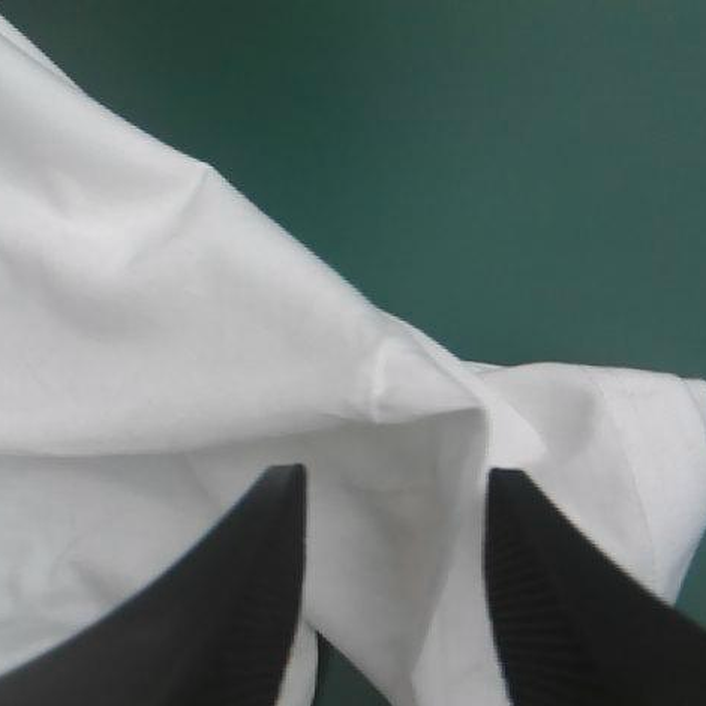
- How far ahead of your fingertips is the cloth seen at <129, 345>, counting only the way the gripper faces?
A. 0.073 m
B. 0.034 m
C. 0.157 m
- A
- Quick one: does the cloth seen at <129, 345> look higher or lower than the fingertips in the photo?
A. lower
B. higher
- B
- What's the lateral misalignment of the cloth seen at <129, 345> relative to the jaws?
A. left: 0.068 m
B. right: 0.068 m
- A
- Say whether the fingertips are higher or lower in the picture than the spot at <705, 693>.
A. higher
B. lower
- A
